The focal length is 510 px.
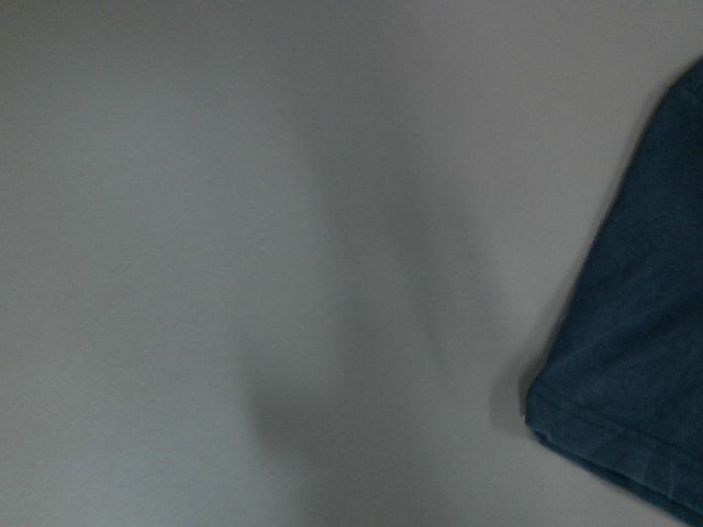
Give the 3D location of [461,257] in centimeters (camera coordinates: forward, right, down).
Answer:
(32.8, 7.0, -0.6)

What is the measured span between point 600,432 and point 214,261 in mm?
254

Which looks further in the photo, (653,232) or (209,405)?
(653,232)

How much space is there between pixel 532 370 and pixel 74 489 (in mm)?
271

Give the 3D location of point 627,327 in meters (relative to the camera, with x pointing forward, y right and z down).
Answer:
(0.324, 0.175, 0.039)

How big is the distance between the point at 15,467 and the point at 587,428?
32.6 centimetres

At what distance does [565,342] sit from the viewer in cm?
31.9

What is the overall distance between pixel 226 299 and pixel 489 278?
0.539 ft

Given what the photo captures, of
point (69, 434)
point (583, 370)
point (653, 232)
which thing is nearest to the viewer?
point (69, 434)

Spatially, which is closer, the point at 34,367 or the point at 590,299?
the point at 34,367

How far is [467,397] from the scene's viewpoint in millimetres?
306

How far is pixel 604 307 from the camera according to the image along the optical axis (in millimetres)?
328

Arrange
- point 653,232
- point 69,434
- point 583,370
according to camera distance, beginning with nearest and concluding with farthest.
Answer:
point 69,434 → point 583,370 → point 653,232

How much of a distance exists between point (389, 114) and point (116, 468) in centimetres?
27.5

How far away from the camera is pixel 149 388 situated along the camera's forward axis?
11.49 inches

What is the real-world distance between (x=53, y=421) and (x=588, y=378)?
314 millimetres

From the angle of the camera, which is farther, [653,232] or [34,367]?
[653,232]

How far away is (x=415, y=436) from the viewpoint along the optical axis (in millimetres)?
296

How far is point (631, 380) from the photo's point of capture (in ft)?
1.04

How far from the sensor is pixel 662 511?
30.0 centimetres

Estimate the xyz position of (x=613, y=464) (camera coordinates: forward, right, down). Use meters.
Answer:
(0.302, 0.155, 0.118)

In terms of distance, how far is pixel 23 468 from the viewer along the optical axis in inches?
10.91

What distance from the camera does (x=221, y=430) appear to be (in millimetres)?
289
